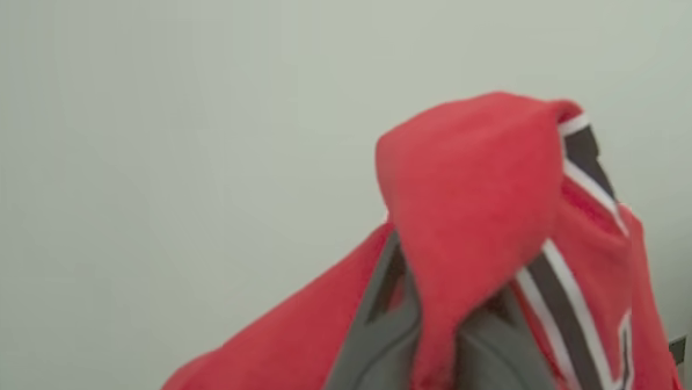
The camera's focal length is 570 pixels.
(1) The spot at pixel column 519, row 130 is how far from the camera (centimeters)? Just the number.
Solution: 8.4
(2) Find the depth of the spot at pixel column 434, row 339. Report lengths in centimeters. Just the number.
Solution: 7.4
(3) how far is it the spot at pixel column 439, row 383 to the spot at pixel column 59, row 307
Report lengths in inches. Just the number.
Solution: 27.5
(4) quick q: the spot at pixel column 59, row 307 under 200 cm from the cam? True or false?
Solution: true
